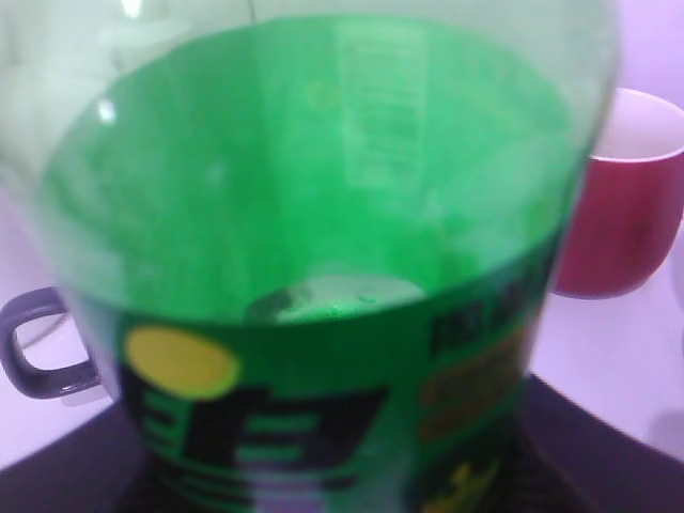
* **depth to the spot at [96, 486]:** 0.06 metres
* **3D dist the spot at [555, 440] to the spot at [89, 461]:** 0.06 metres
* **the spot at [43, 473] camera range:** 0.06 metres
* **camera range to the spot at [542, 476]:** 0.06 metres
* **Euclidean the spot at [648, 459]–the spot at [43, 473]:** 0.07 metres
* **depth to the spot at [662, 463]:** 0.06 metres
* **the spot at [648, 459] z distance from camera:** 0.06 metres
